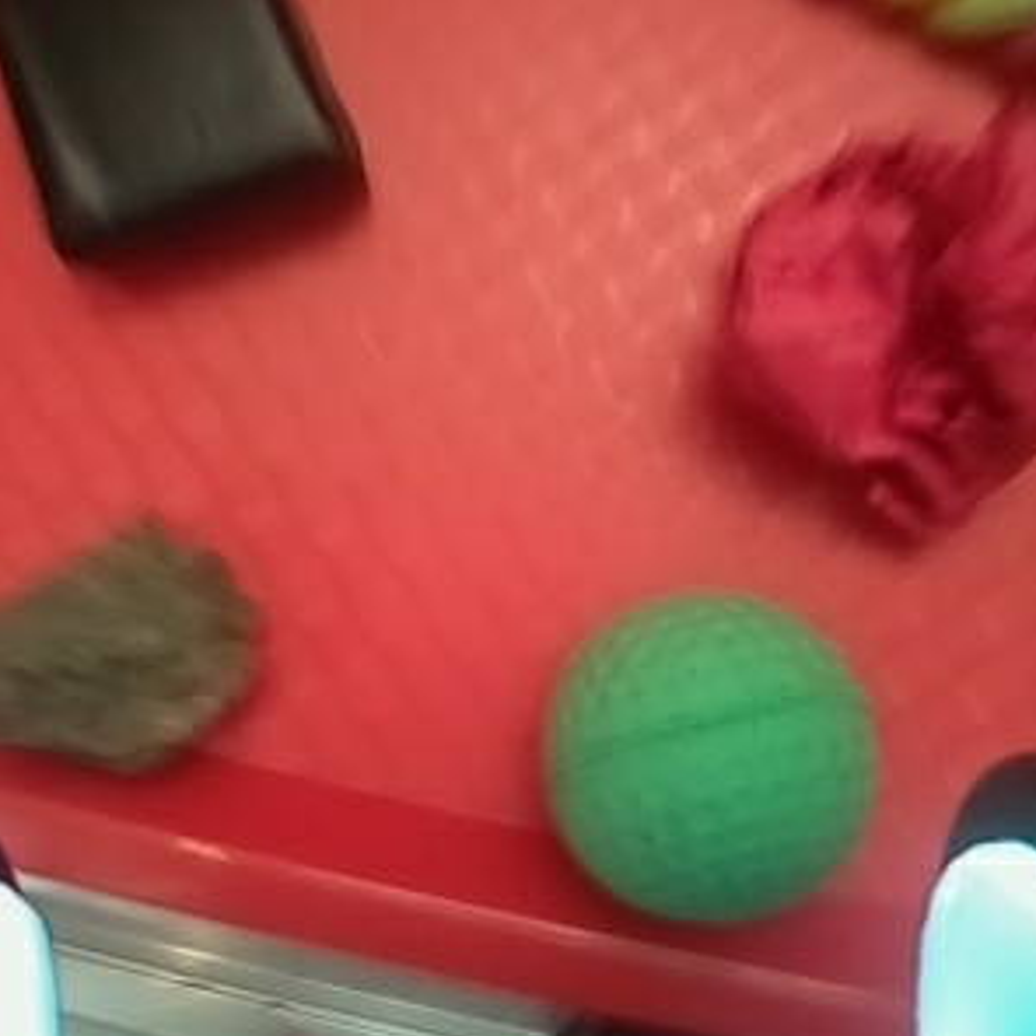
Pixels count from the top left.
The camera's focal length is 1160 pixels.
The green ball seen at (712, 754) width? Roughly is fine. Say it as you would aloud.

Forty-one millimetres.

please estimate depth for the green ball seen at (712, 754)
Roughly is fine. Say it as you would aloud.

One hundred forty millimetres.

